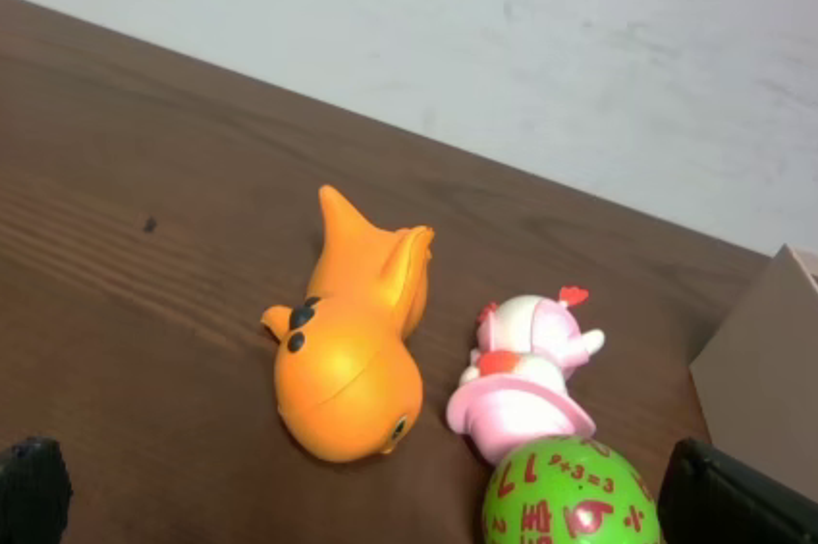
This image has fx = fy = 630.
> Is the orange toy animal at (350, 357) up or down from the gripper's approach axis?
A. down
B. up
A.
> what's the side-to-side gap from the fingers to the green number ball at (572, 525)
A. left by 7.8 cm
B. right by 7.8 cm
B.
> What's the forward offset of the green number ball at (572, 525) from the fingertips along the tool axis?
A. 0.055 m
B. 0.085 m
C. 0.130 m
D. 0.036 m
B.
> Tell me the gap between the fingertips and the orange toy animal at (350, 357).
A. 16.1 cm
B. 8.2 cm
A.
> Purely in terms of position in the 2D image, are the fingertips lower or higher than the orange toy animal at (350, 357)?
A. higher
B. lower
B.
